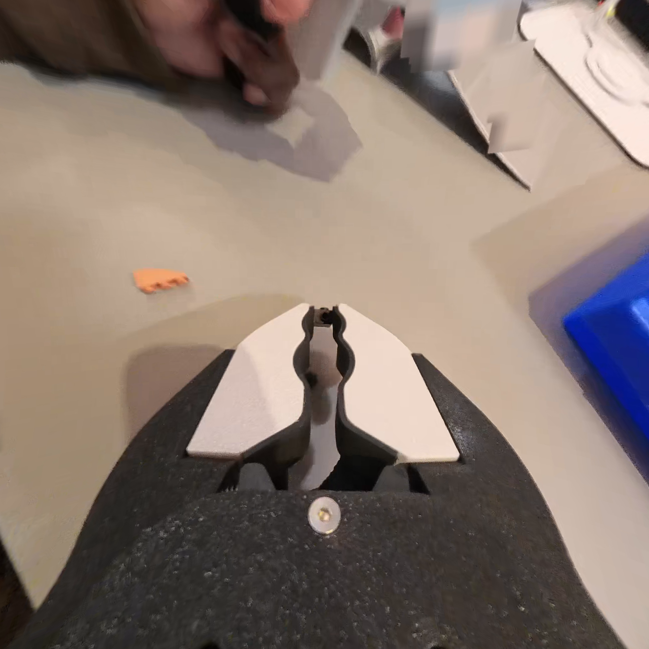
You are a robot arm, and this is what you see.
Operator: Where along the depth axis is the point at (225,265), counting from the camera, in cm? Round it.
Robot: Around 16 centimeters
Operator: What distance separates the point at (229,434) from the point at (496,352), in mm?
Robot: Around 187 millimeters
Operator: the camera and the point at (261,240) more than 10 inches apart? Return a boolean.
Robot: False
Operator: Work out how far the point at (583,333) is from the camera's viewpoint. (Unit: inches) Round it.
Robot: Around 8 inches
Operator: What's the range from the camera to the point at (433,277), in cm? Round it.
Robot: Around 19 centimeters
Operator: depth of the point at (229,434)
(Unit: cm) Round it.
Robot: Around 7 centimeters
